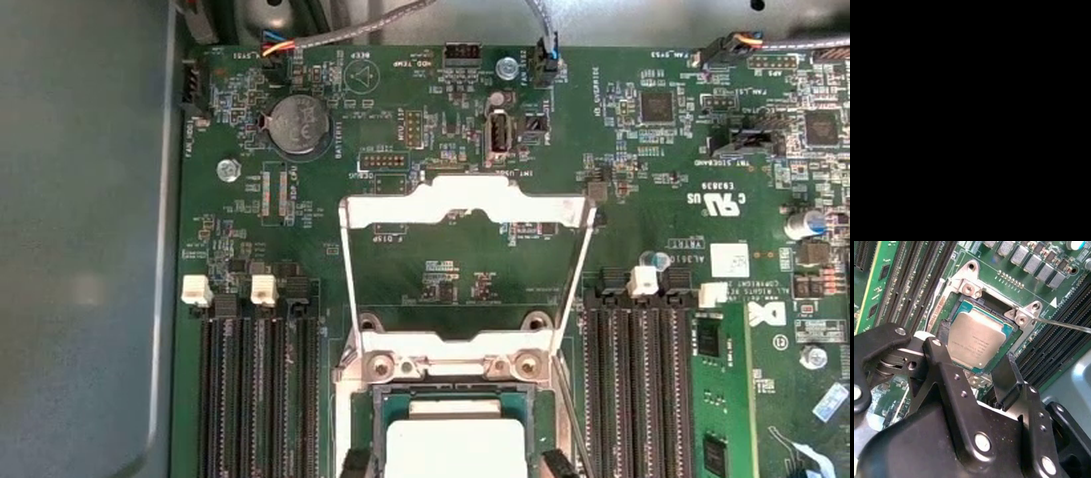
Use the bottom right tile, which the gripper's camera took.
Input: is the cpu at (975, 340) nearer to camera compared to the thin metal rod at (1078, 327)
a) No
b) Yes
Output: a) No
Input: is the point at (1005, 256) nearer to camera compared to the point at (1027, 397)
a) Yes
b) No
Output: b) No
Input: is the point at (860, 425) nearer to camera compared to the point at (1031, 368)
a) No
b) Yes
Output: b) Yes
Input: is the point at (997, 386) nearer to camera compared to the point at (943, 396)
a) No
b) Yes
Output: a) No
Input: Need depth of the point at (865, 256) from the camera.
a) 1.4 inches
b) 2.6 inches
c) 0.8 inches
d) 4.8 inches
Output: d) 4.8 inches
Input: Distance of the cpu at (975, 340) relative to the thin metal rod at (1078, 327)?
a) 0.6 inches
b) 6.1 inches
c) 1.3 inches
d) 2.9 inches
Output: d) 2.9 inches
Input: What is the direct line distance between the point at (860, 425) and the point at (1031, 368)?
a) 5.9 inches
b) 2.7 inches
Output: a) 5.9 inches
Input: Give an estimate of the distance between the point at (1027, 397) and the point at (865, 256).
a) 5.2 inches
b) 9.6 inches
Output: a) 5.2 inches
